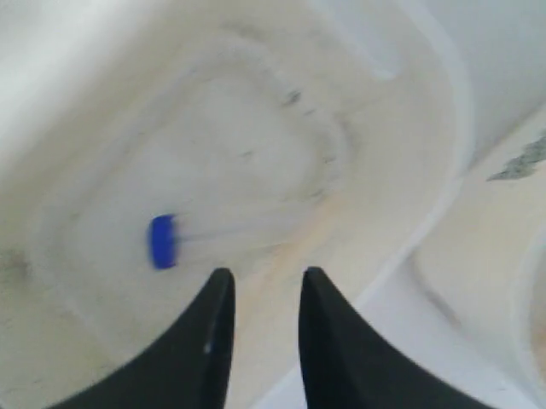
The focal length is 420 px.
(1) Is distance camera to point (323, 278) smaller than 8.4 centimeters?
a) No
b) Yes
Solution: a)
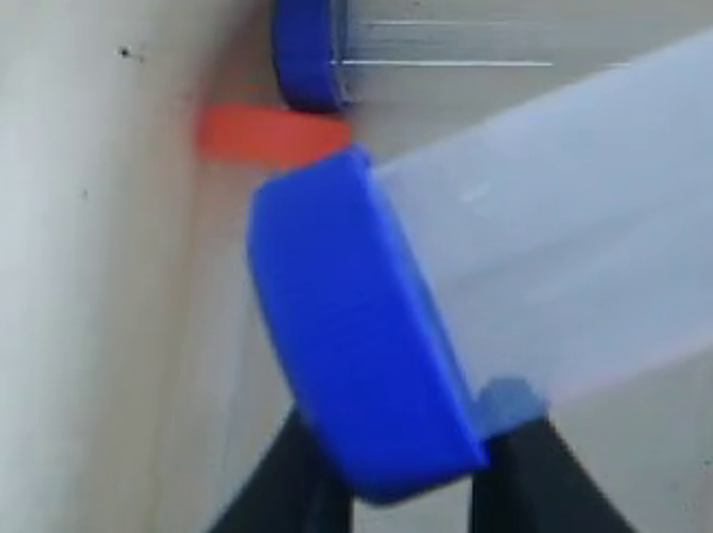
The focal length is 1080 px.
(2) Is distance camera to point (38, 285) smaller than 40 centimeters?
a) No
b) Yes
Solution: b)
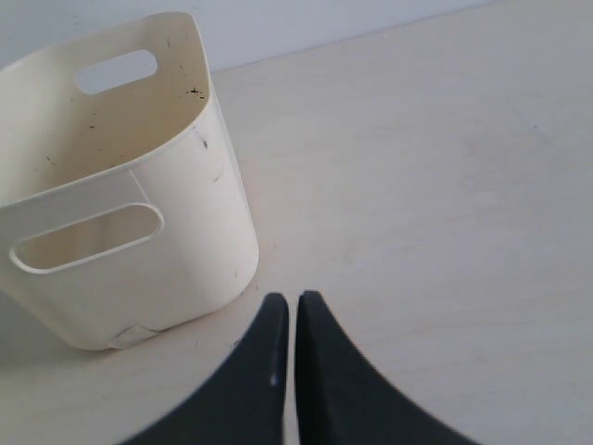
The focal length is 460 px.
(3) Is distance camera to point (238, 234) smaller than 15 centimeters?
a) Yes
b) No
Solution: b)
